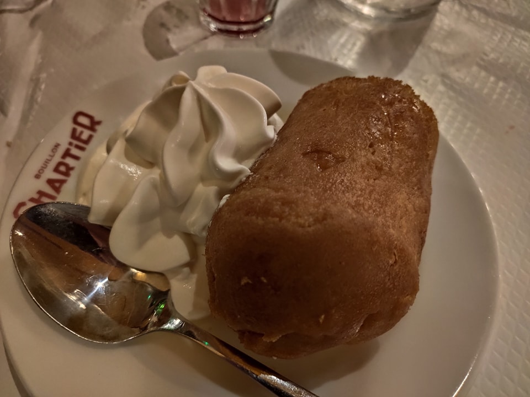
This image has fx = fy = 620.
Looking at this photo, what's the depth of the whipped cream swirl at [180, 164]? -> It's about 23.7cm away.
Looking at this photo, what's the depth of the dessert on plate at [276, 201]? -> It's about 20.3cm away.
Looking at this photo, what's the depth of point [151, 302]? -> It's about 23.3cm away.
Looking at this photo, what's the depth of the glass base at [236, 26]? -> It's about 33.5cm away.
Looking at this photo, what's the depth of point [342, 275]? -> It's about 19.6cm away.
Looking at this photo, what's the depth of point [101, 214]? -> It's about 23.9cm away.
